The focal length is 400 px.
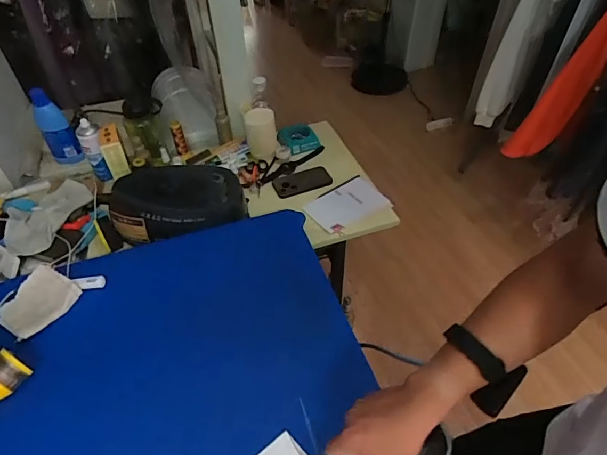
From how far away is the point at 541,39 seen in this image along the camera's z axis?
4.919ft

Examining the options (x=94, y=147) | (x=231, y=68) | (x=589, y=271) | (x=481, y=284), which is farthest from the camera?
(x=481, y=284)

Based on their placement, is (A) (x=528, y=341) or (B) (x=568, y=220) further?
(B) (x=568, y=220)

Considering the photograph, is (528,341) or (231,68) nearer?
(528,341)

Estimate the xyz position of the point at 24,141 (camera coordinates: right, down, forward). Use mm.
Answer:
(-956, -295, 1343)

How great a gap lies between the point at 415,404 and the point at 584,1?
1.433 m

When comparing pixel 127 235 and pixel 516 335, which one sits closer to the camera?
pixel 516 335

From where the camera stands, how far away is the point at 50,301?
2.558ft

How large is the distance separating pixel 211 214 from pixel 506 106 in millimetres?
1518

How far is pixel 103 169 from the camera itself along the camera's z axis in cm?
116.8

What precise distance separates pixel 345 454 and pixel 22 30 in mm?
2625

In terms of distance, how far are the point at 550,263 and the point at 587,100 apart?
1.224 m

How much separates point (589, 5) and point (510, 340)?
1333 millimetres

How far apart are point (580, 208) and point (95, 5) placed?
2.438 meters

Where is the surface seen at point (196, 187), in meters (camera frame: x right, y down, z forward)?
(-0.269, -0.101, 0.999)

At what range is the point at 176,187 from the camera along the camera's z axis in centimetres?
99.0

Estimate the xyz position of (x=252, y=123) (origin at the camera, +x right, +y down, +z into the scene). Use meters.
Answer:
(-0.157, -0.316, 1.223)

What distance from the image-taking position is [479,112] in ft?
6.142

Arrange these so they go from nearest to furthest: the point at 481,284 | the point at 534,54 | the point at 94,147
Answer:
the point at 94,147 → the point at 534,54 → the point at 481,284

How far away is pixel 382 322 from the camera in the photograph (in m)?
1.831

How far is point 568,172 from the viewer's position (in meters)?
1.615

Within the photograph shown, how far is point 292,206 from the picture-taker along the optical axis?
3.649ft

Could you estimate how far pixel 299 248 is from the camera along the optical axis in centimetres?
98.6
